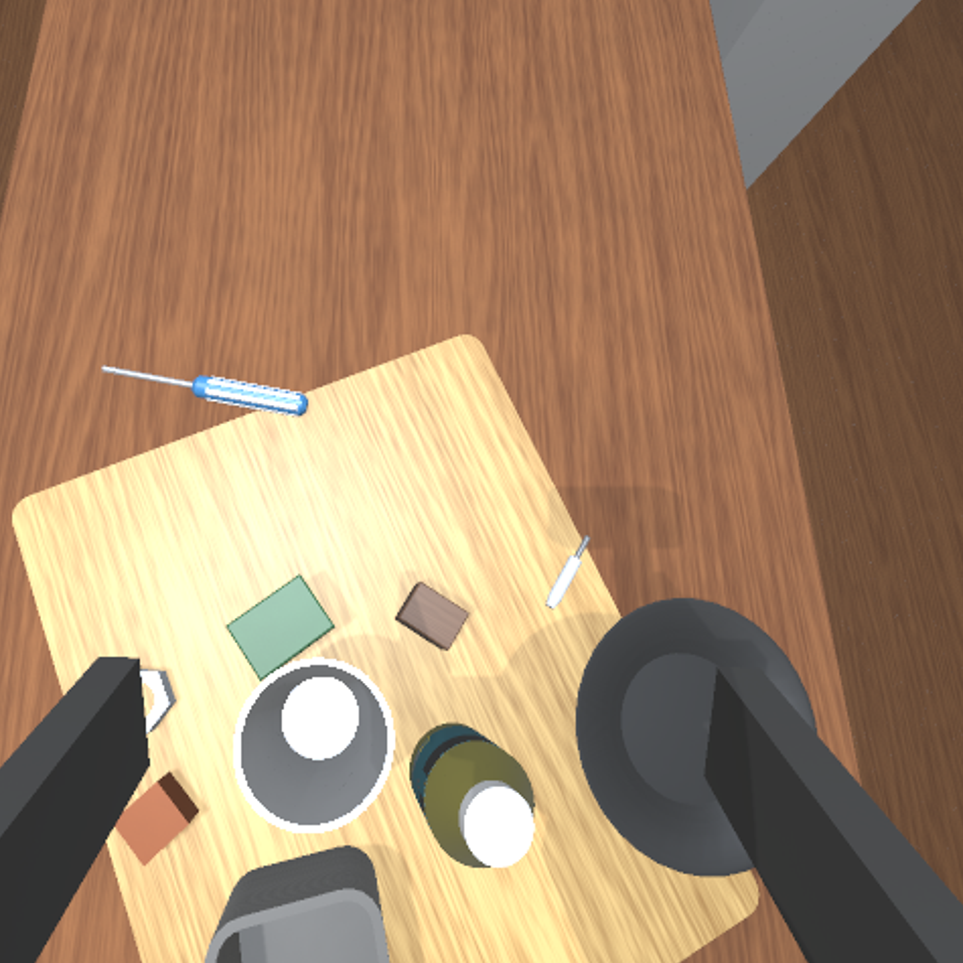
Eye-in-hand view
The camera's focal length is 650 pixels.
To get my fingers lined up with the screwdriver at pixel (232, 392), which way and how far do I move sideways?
Probably 5.1 inches to the left.
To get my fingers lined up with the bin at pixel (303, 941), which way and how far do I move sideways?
Probably 2.6 inches to the left.
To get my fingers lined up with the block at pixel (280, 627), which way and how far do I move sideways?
Probably 3.1 inches to the left.
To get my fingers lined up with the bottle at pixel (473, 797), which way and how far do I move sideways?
Probably 0.8 inches to the right.
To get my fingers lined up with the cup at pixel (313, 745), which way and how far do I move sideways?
Probably 2.6 inches to the left.
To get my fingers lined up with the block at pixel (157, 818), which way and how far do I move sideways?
Probably 5.5 inches to the left.
